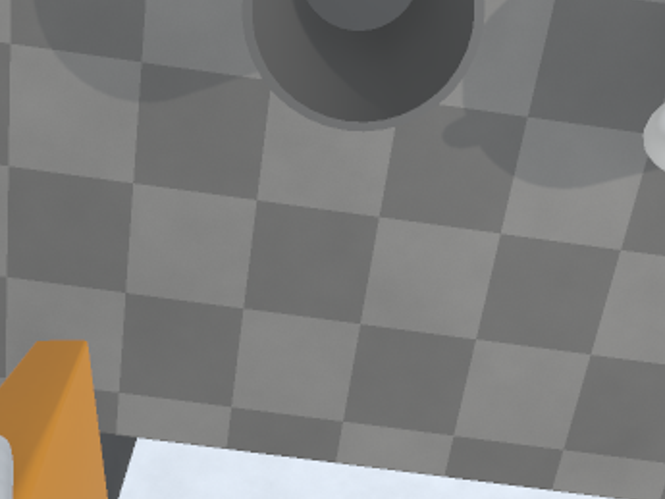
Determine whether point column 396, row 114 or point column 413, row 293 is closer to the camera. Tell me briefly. Closer: point column 396, row 114
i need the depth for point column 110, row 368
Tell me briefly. It's roughly 45 cm from the lens.
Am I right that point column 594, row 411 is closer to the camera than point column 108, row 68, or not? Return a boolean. false
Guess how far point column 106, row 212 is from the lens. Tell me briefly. About 42 cm.
